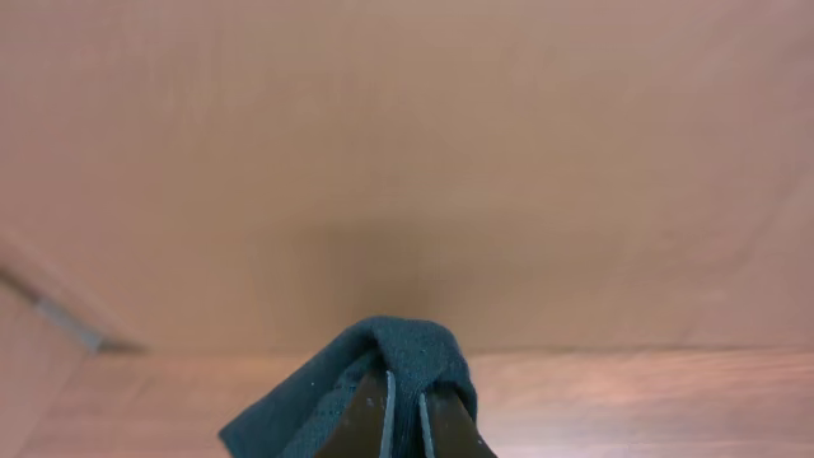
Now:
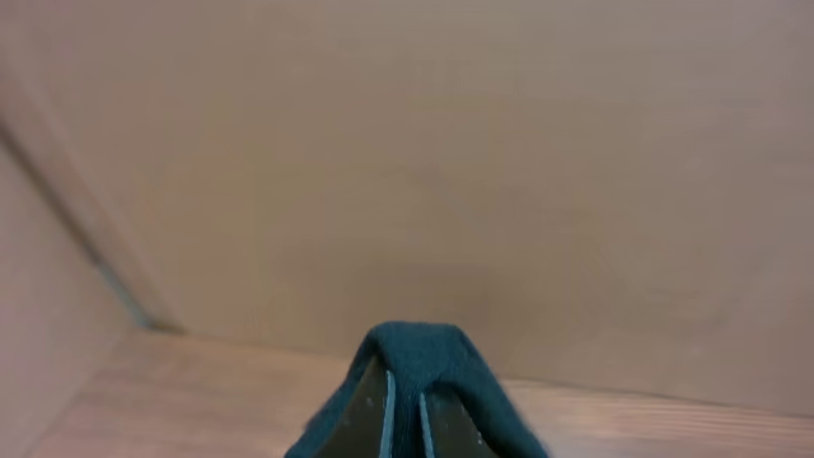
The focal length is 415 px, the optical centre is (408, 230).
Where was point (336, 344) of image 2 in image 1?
[312, 341]
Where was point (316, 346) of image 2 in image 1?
[290, 346]
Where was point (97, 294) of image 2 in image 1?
[28, 326]
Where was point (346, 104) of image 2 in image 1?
[241, 53]
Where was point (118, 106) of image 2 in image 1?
out of view
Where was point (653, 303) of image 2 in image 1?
[662, 250]
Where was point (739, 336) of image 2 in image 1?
[764, 273]
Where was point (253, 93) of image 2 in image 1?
[117, 55]
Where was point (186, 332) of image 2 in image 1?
[147, 350]
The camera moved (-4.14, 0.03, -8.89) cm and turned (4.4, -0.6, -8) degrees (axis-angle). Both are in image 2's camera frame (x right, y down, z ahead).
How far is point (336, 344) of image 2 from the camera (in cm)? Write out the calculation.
Same point in image 1: (312, 341)
Lens distortion: small
Corrected for the turn = (312, 341) rotated by (-4.4, 0.6, 8) degrees = (297, 361)
Shift in x = 297 - 336 = -39 px
Pixels from centre = 297 - 408 = -111 px
Depth = (focal length * move right - pixels from centre * move ahead) / shift = (415 * (-4.14) - (-111) * (-8.89)) / (-39) = (-1718.1 - 986.79) / (-39) = -2704.89 / (-39) = 69.4 cm
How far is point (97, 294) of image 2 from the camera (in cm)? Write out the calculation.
Same point in image 1: (28, 326)
Lens distortion: small
Corrected for the turn = (28, 326) rotated by (-4.4, 0.6, 8) degrees = (18, 305)
Shift in x = 18 - 97 = -79 px
Pixels from centre = 18 - 408 = -390 px
Depth = (focal length * move right - pixels from centre * move ahead) / shift = (415 * (-4.14) - (-390) * (-8.89)) / (-79) = (-1718.1 - 3467.1) / (-79) = -5185.2 / (-79) = 65.6 cm
